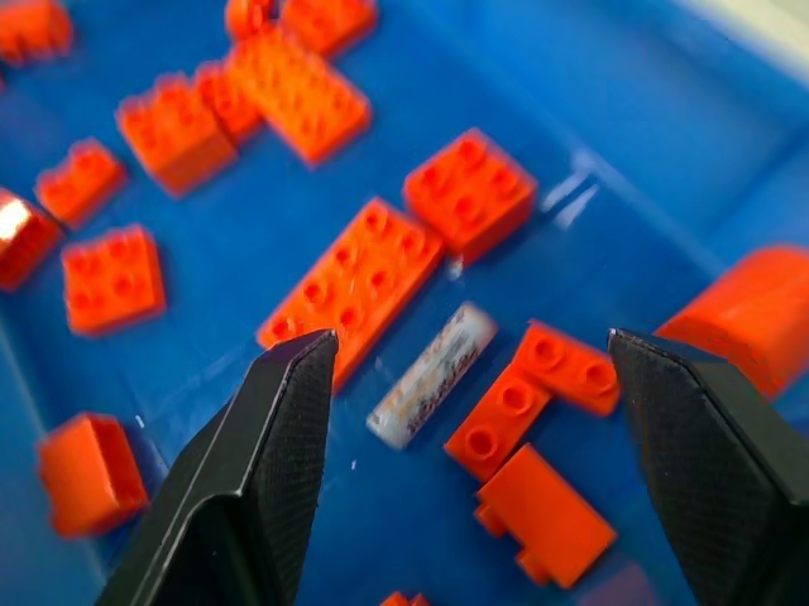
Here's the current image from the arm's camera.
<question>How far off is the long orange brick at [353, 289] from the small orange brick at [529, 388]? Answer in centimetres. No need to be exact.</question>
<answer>6 centimetres.</answer>
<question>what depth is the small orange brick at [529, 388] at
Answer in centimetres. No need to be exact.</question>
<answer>14 centimetres.</answer>
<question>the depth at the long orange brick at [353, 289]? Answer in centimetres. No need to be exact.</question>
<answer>16 centimetres.</answer>
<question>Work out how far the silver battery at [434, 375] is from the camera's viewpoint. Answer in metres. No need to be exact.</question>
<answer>0.15 metres.</answer>
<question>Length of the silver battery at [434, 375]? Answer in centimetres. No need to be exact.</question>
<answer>5 centimetres.</answer>
